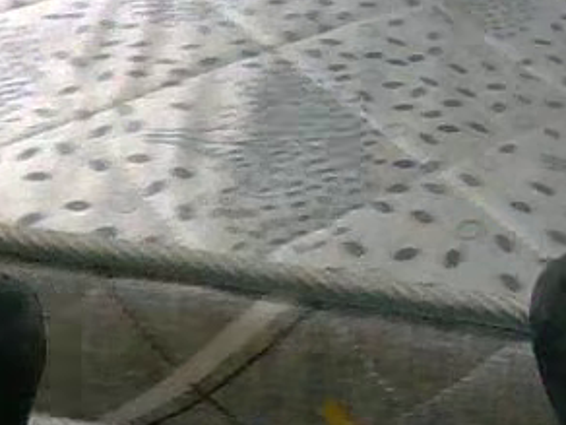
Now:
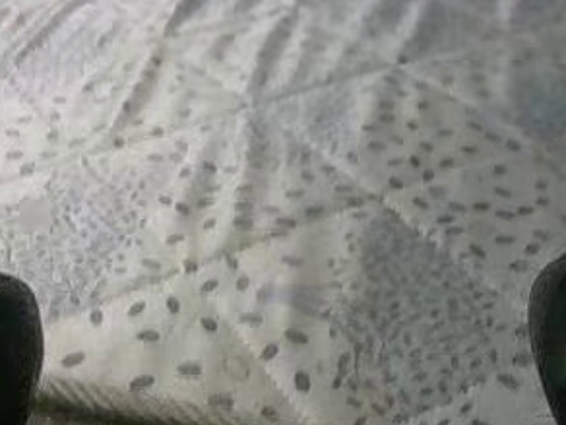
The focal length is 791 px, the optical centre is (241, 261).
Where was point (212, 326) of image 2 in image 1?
[101, 167]
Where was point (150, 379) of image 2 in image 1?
[37, 215]
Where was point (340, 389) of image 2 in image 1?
[220, 217]
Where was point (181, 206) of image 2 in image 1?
[77, 61]
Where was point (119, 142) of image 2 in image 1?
[18, 4]
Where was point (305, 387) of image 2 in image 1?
[187, 217]
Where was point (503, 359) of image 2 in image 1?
[379, 188]
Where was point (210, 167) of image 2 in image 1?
[109, 25]
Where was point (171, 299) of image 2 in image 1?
[63, 144]
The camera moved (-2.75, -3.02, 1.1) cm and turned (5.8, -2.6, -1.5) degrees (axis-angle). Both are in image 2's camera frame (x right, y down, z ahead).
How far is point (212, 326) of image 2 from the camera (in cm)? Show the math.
Match in image 1: (101, 167)
Lens distortion: small
Corrected for the turn = (101, 167) rotated by (-5.8, 2.6, 1.5) degrees = (140, 245)
Shift in y = 245 - 326 = -81 px
Pixels from centre = 245 - 261 = -16 px
Depth = (focal length * move down - pixels from centre * move ahead) / shift = (791 * (-3.02) - (-16) * 1.1) / (-81) = (-2388.82 - (-17.6)) / (-81) = -2371.22 / (-81) = 29.3 cm
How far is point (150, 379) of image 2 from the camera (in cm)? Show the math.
Match in image 1: (37, 215)
Lens distortion: small
Corrected for the turn = (37, 215) rotated by (-5.8, 2.6, 1.5) degrees = (75, 290)
Shift in y = 290 - 379 = -89 px
Pixels from centre = 290 - 261 = 29 px
Depth = (focal length * move down - pixels from centre * move ahead) / shift = (791 * (-3.02) - 29 * 1.1) / (-89) = (-2388.82 - 31.9) / (-89) = -2420.72 / (-89) = 27.2 cm
